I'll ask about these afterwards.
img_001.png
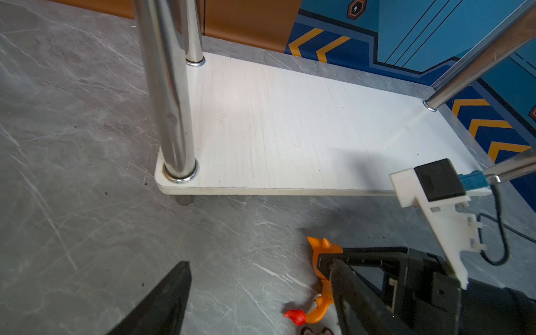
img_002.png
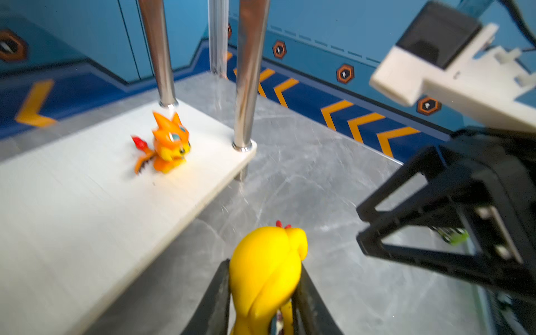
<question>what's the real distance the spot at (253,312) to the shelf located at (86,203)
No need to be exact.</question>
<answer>21 centimetres</answer>
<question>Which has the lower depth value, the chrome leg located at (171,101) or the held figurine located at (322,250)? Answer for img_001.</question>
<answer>the chrome leg</answer>
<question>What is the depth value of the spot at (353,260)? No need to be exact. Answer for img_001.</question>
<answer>18 centimetres</answer>
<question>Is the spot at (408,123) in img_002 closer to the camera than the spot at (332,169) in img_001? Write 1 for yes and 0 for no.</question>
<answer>0</answer>
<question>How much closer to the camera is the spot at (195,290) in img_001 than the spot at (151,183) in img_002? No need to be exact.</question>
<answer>3 centimetres</answer>
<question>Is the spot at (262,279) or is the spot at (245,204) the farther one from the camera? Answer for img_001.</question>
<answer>the spot at (245,204)</answer>
